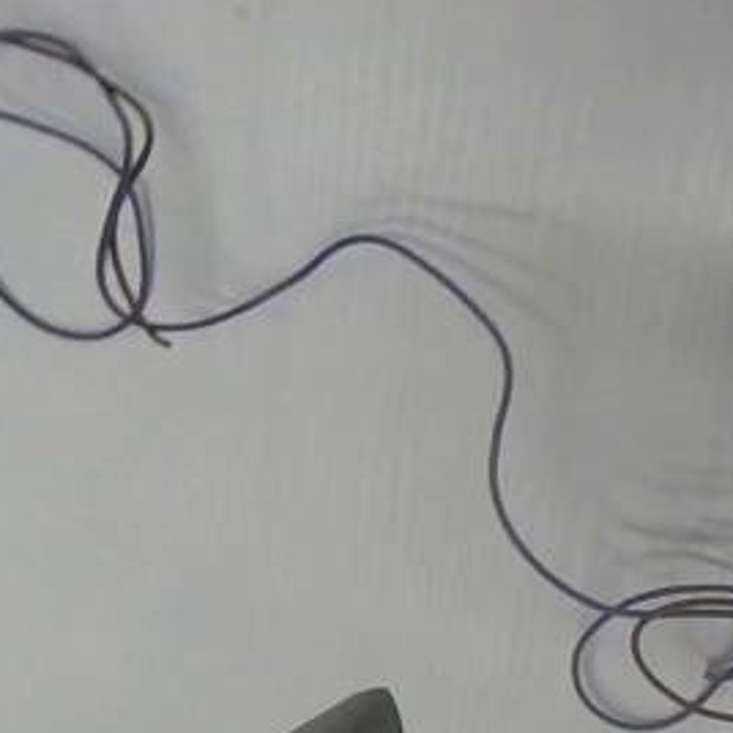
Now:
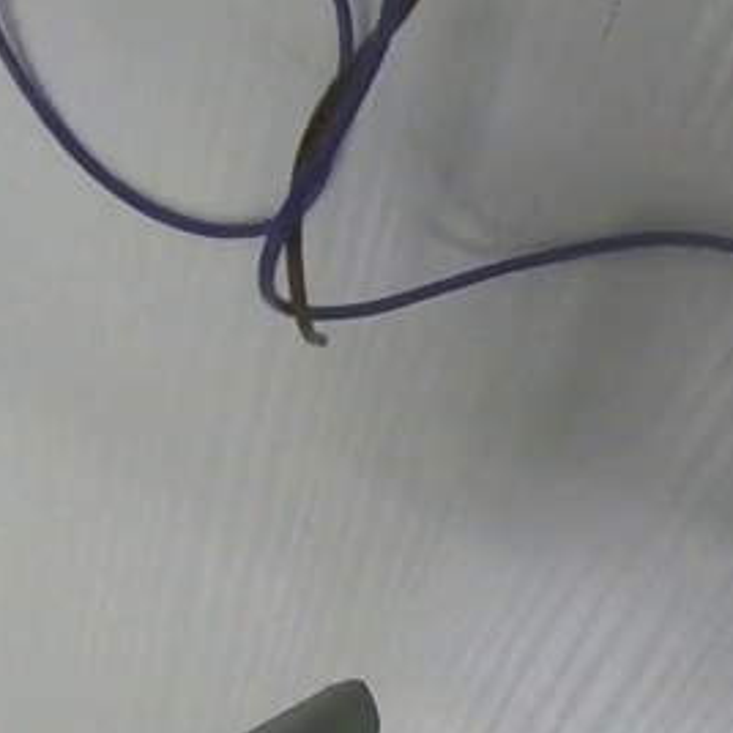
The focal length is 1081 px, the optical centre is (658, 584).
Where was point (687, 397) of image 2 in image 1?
[371, 339]
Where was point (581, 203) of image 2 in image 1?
[282, 250]
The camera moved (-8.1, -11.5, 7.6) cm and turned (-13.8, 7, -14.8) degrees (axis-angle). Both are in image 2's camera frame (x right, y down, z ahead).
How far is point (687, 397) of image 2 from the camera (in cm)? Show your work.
Match in image 1: (371, 339)
Lens distortion: small
Corrected for the turn = (371, 339) rotated by (13.8, -7, 14.8) degrees = (308, -67)
Parallax in y = -67 - 397 = -464 px
Pixels from centre = -67 - 584 = -651 px
Depth = (focal length · move down - pixels from centre · move ahead) / parallax = (1081 · (-11.5) - (-651) · 7.6) / (-464) = (-12431.5 - (-4947.6)) / (-464) = -7483.9 / (-464) = 16.1 cm
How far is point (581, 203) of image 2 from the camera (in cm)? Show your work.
Match in image 1: (282, 250)
Lens distortion: small
Corrected for the turn = (282, 250) rotated by (13.8, -7, 14.8) degrees = (223, -215)
Parallax in y = -215 - 203 = -418 px
Pixels from centre = -215 - 584 = -799 px
Depth = (focal length · move down - pixels from centre · move ahead) / parallax = (1081 · (-11.5) - (-799) · 7.6) / (-418) = (-12431.5 - (-6072.4)) / (-418) = -6359.1 / (-418) = 15.2 cm
